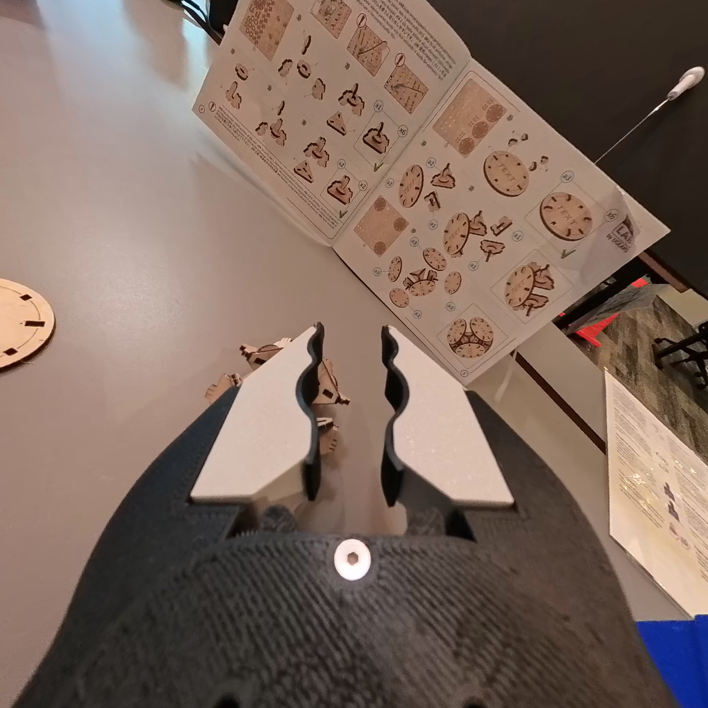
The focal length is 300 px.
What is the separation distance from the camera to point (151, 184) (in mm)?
221

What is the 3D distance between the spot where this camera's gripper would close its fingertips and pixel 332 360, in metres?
0.063

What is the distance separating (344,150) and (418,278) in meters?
0.125

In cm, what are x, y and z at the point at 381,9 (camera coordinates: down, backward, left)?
(-24.5, -21.2, -2.0)

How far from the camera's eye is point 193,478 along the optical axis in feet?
0.218

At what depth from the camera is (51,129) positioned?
0.676 feet

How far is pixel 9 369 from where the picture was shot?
12.5cm

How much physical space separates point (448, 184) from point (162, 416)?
251 millimetres

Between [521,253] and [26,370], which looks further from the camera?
[521,253]

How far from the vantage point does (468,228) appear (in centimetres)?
23.7

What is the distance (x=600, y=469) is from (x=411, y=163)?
335 mm

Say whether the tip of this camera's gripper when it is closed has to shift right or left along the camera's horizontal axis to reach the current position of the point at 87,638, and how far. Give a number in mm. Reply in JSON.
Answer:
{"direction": "left", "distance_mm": 40}

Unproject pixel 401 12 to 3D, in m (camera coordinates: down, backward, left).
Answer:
(-0.240, -0.208, -0.033)

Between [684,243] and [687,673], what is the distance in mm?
249

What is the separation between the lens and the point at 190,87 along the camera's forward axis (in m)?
0.329

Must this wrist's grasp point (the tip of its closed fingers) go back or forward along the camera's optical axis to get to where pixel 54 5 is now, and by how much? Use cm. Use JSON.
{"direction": "forward", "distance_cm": 14.0}

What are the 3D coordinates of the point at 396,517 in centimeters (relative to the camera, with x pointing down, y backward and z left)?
(9.2, -16.8, -2.4)

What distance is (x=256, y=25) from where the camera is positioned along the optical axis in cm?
24.0

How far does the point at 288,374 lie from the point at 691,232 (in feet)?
0.947

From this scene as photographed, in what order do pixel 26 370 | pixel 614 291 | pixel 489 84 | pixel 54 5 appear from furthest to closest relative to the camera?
pixel 614 291, pixel 54 5, pixel 489 84, pixel 26 370

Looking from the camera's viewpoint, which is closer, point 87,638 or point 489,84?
point 87,638

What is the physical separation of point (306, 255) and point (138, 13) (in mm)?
421

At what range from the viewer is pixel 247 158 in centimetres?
27.6

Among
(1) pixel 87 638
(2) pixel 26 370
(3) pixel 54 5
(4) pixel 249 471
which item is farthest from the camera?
(3) pixel 54 5

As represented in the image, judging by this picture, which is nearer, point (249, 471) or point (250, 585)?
point (250, 585)

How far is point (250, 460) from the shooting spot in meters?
0.071

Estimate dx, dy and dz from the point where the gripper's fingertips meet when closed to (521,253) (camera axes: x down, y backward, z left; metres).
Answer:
(-0.062, -0.075, -0.129)
